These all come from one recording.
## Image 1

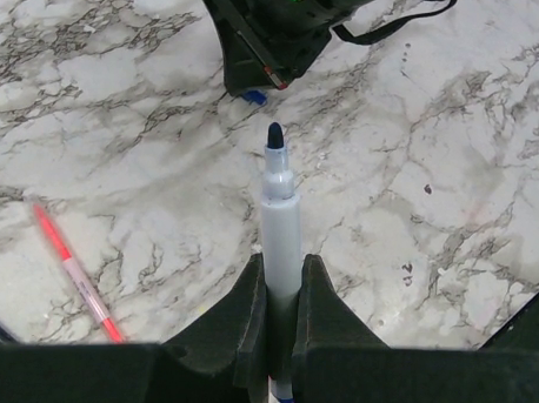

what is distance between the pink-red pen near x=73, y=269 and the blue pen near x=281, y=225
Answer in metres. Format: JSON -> {"estimate_m": 0.265}
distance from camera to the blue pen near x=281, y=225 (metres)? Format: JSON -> {"estimate_m": 0.101}
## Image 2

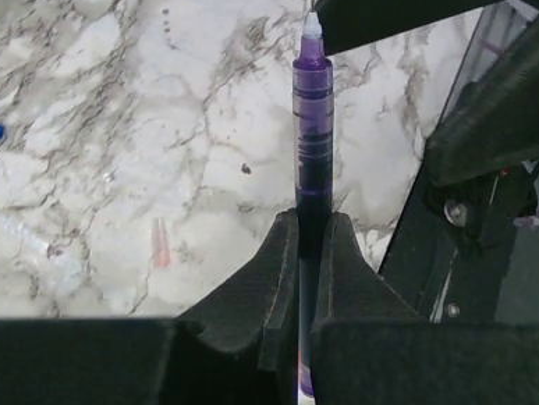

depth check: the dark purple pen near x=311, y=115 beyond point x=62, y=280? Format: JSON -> {"estimate": false}
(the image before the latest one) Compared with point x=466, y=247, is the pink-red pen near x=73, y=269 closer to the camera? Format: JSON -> {"estimate": true}
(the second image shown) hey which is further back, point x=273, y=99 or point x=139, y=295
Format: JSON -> {"estimate": "point x=273, y=99"}
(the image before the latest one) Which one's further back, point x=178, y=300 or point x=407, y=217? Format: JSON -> {"estimate": "point x=407, y=217"}
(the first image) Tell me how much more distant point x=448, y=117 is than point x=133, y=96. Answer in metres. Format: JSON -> {"estimate_m": 0.071}
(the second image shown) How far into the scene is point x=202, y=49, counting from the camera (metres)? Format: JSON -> {"estimate_m": 0.472}
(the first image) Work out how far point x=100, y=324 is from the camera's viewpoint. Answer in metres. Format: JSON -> {"estimate_m": 0.322}
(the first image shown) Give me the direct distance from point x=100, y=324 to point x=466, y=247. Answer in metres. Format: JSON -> {"estimate_m": 0.311}
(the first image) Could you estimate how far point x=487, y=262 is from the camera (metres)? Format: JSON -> {"estimate_m": 0.410}
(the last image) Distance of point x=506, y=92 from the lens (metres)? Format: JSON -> {"estimate_m": 0.102}
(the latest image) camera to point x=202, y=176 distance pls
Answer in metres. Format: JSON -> {"estimate_m": 0.426}
